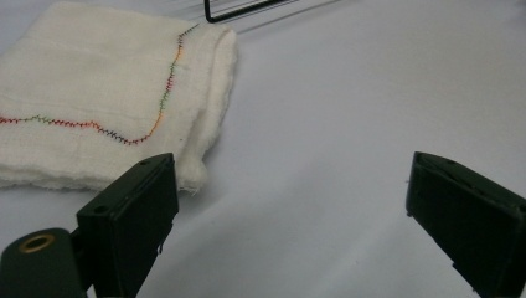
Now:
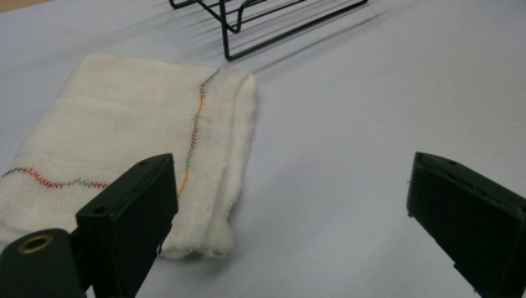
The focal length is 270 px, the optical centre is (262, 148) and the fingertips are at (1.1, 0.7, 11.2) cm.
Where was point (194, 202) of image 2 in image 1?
[165, 136]
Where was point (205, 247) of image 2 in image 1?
[177, 177]
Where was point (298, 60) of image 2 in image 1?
[280, 25]
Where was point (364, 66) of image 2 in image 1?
[346, 34]
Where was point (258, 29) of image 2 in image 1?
out of view
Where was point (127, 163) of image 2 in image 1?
[94, 101]
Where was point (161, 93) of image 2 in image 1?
[136, 41]
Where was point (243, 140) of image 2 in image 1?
[222, 90]
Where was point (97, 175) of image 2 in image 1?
[60, 113]
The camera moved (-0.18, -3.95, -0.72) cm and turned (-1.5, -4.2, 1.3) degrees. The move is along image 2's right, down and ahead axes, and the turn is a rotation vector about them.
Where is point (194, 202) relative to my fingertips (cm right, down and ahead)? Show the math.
In image 1: (165, 136)
Lens distortion: small
Without the rotation = (165, 136) rotated by (1.5, 4.2, -1.3) degrees = (186, 131)
Parallax in y = 131 - 202 = -71 px
Pixels from centre = 131 - 148 = -17 px
Depth = (focal length · move down - pixels from centre · move ahead) / parallax = (270 · (-3.95) - (-17) · (-0.72)) / (-71) = (-1066.5 - 12.24) / (-71) = -1078.74 / (-71) = 15.2 cm
Right of the camera = (x - centre x) · depth / focal length = (194 - 262) · 15.2 / 270 = -3.8 cm
Down from the camera = (y - centre y) · depth / focal length = (202 - 148) · 15.2 / 270 = 3.0 cm
Offset = (right, down, depth) - fingertips = (-3.8, 3.0, 15.2) - (1.1, 0.7, 11.2) = (-4.9, 2.3, 4.0) cm
Between the fingers? no
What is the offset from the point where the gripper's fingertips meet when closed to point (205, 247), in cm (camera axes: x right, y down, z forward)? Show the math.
In image 1: (177, 177)
Lens distortion: small
Without the rotation = (177, 177) rotated by (1.5, 4.2, -1.3) degrees = (199, 171)
Parallax in y = 171 - 247 = -76 px
Pixels from centre = 171 - 148 = 23 px
Depth = (focal length · move down - pixels from centre · move ahead) / parallax = (270 · (-3.95) - 23 · (-0.72)) / (-76) = (-1066.5 - (-16.56)) / (-76) = -1049.94 / (-76) = 13.8 cm
Right of the camera = (x - centre x) · depth / focal length = (205 - 262) · 13.8 / 270 = -2.9 cm
Down from the camera = (y - centre y) · depth / focal length = (247 - 148) · 13.8 / 270 = 5.1 cm
Offset = (right, down, depth) - fingertips = (-2.9, 5.1, 13.8) - (1.1, 0.7, 11.2) = (-4.0, 4.4, 2.6) cm
Between the fingers? no
